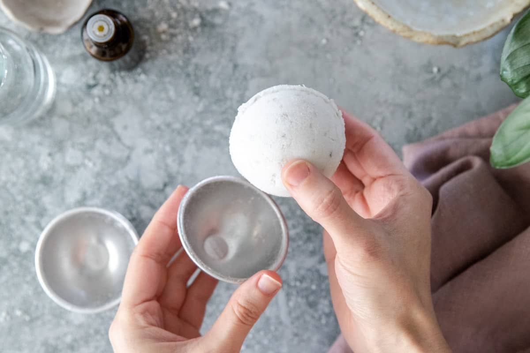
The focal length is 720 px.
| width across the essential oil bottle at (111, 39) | 31 mm |
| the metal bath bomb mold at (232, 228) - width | 68 mm |
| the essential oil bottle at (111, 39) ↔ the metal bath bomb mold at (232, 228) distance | 132 mm |
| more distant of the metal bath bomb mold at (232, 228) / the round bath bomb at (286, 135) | the metal bath bomb mold |
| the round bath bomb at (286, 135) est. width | 55 mm |
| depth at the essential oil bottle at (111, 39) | 419 mm |
